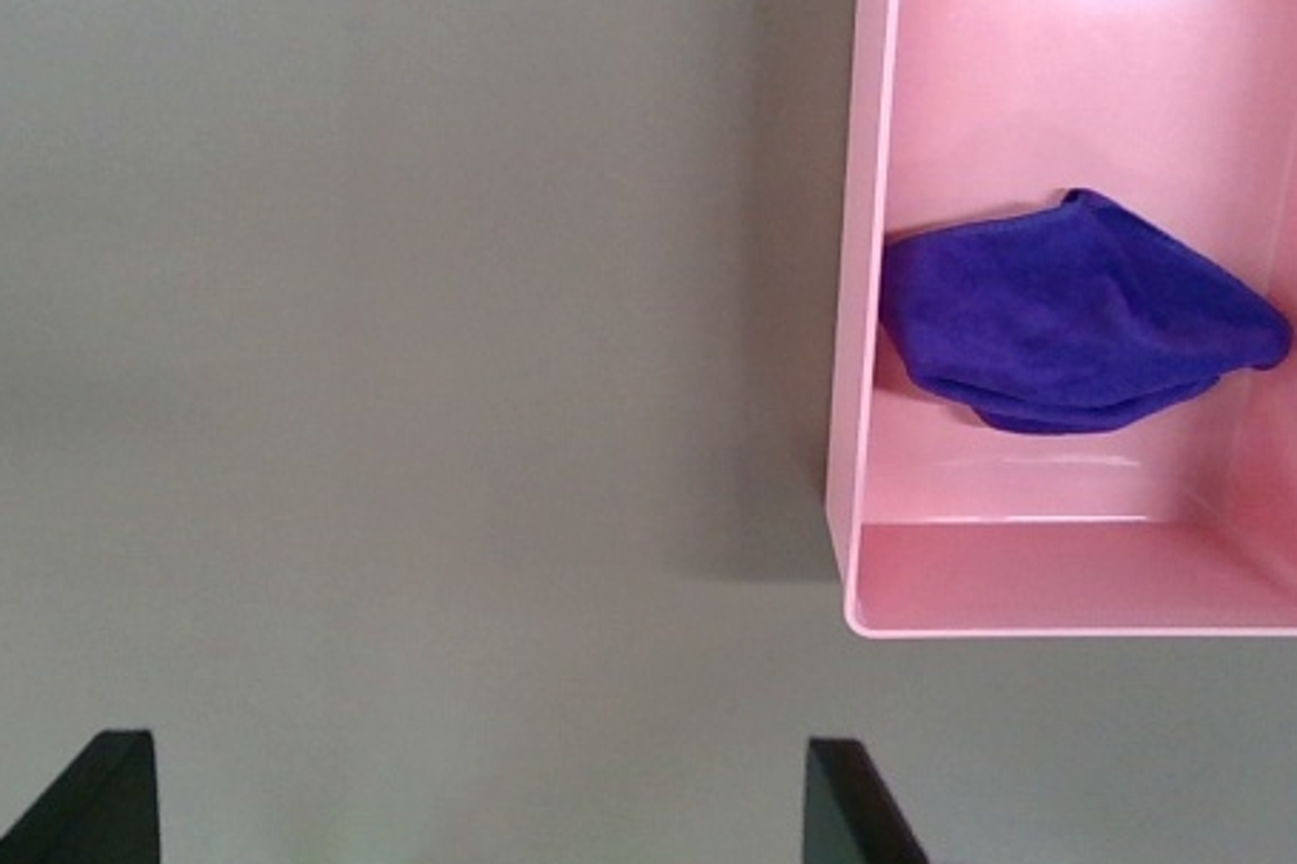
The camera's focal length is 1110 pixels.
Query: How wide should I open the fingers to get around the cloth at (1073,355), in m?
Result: 0.120 m
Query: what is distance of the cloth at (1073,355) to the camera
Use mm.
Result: 542 mm
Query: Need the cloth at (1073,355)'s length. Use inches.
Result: 6.7 in
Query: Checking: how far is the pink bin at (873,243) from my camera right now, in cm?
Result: 47.6 cm
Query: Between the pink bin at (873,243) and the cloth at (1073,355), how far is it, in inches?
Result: 5.6 in
